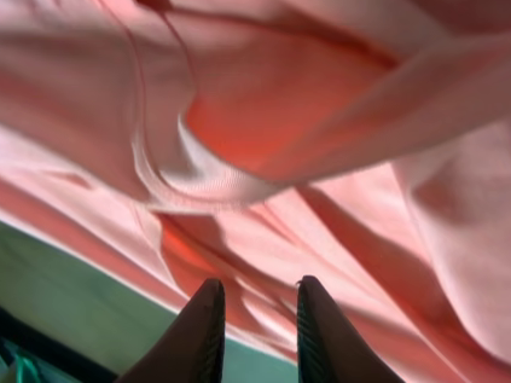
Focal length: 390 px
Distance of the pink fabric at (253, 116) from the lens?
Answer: 13 cm
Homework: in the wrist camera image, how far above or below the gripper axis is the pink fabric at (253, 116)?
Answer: 3 cm up
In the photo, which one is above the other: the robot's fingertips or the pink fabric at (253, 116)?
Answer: the pink fabric at (253, 116)
